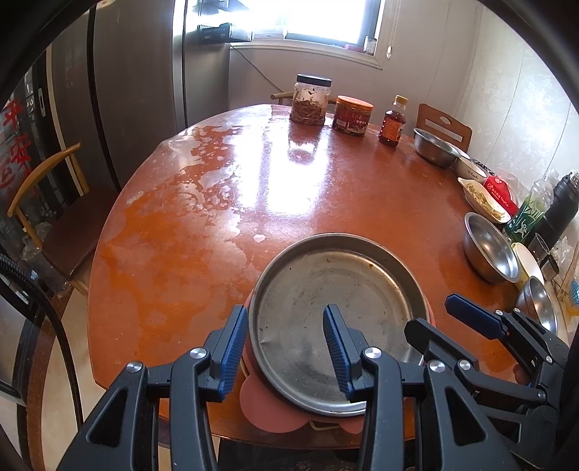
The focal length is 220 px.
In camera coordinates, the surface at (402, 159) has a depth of forty-seven centimetres.
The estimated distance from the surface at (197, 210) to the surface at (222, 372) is twenty-three centimetres.
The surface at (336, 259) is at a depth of seventeen centimetres.
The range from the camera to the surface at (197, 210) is twenty-six centimetres.
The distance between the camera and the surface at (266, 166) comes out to thirty-five centimetres.
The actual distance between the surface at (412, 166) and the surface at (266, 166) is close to thirty-seven centimetres.
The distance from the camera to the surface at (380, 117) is one hundred seventeen centimetres.
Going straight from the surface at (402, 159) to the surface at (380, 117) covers one hundred one centimetres.
